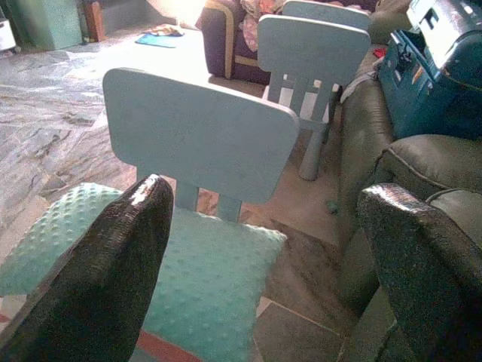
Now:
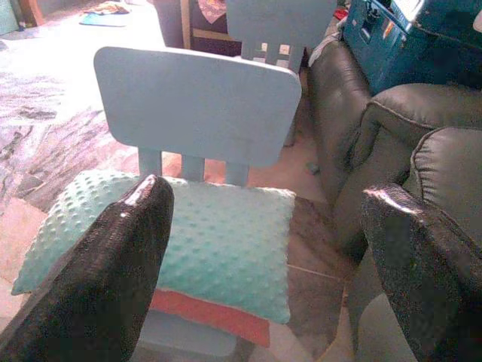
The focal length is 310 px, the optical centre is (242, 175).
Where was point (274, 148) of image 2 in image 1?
[267, 186]
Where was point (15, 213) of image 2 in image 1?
[35, 210]
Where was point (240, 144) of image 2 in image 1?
[233, 177]
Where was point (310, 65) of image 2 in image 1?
[342, 101]
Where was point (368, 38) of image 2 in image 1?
[399, 81]
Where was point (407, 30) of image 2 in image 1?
[435, 77]
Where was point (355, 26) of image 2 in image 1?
[390, 67]
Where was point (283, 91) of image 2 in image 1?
[279, 130]
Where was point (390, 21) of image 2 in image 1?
[420, 66]
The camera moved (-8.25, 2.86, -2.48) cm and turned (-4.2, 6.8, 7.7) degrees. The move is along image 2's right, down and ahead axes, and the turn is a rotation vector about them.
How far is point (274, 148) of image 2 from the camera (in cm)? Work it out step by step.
Same point in image 1: (267, 186)
Lens distortion: small
With the camera's turn undone = (267, 186) rotated by (4.2, -6.8, -7.7) degrees = (230, 162)
Parallax in x = 230 − 274 = -44 px
Pixels from centre = 230 − 242 = -12 px
Depth = (focal length × move right − pixels from centre × move ahead) / parallax = (310 × (-8.25) − (-12) × (-2.48)) / (-44) = (-2557.5 − 29.76) / (-44) = -2587.26 / (-44) = 58.8 cm
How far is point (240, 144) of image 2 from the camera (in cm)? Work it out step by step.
Same point in image 1: (233, 177)
Lens distortion: small
With the camera's turn undone = (233, 177) rotated by (4.2, -6.8, -7.7) degrees = (195, 158)
Parallax in x = 195 − 240 = -45 px
Pixels from centre = 195 − 242 = -47 px
Depth = (focal length × move right − pixels from centre × move ahead) / parallax = (310 × (-8.25) − (-47) × (-2.48)) / (-45) = (-2557.5 − 116.56) / (-45) = -2674.06 / (-45) = 59.4 cm
